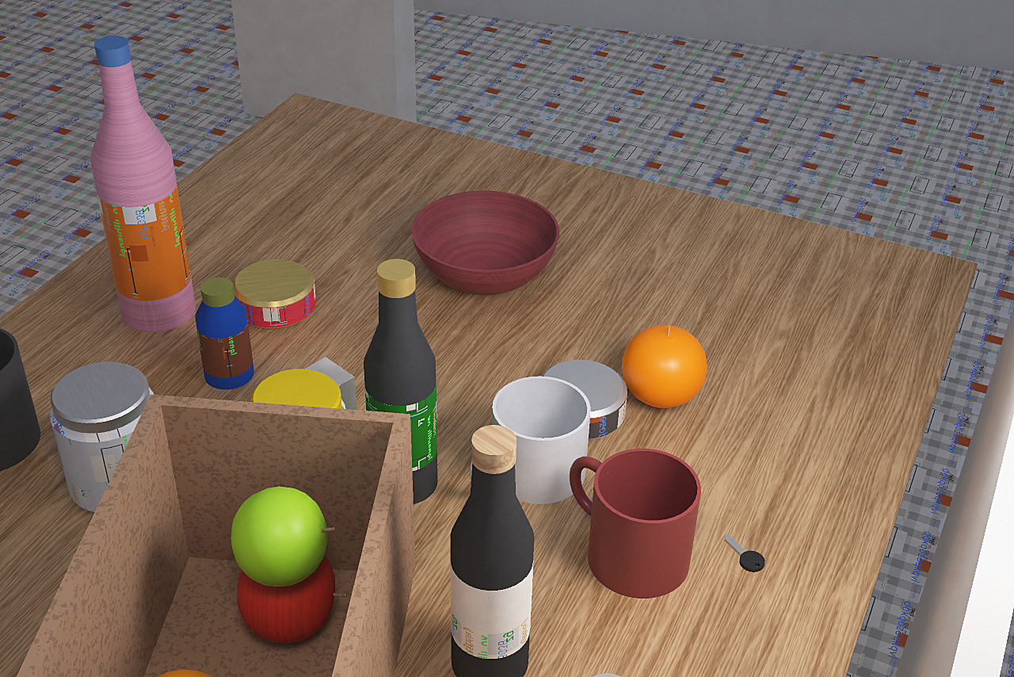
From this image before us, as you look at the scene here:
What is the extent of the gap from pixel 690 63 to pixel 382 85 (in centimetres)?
94.1

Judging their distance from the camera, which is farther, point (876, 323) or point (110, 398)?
point (876, 323)

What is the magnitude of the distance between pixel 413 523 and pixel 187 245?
55.9 cm

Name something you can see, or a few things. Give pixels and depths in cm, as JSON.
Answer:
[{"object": "mug", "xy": [543, 419], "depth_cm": 119.9}]

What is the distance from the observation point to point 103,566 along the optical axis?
2.915 feet

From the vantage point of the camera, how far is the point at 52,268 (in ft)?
8.788

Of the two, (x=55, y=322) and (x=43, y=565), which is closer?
(x=43, y=565)

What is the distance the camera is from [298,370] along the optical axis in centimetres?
107.5

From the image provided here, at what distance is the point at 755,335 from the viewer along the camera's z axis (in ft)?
4.431

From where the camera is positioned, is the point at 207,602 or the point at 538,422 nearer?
the point at 207,602

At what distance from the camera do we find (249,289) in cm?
133.7

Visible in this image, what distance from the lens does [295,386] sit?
105.9 centimetres

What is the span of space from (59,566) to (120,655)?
0.176m

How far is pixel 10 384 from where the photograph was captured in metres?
1.136

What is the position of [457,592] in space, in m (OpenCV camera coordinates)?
(-0.036, 0.183, 0.939)

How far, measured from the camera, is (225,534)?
1.068 m

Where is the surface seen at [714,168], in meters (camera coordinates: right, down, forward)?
(0.486, -0.398, 3.055)

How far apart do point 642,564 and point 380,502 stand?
0.806ft
